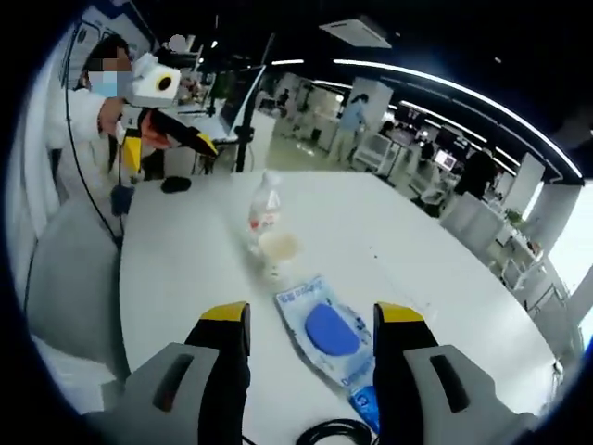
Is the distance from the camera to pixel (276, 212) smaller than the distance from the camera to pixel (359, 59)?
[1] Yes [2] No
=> [1]
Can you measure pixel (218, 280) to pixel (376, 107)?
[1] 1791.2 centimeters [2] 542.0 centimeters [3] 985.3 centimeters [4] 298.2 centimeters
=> [2]
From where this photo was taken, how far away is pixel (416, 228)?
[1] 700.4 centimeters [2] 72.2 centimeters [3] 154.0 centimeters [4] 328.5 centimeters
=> [2]
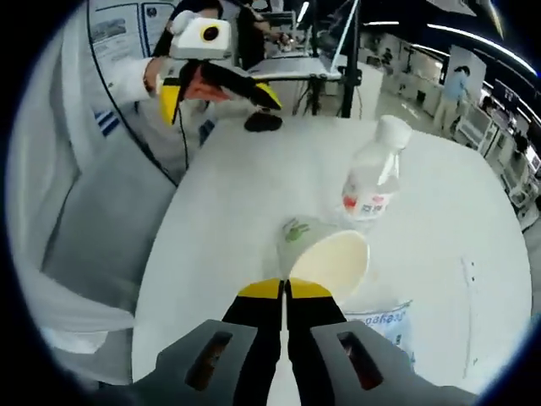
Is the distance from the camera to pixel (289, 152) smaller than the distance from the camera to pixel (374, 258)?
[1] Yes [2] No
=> [2]
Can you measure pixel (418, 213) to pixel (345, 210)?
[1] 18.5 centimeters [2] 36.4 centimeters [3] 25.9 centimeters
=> [1]
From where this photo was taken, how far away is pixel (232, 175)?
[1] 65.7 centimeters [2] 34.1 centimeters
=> [2]
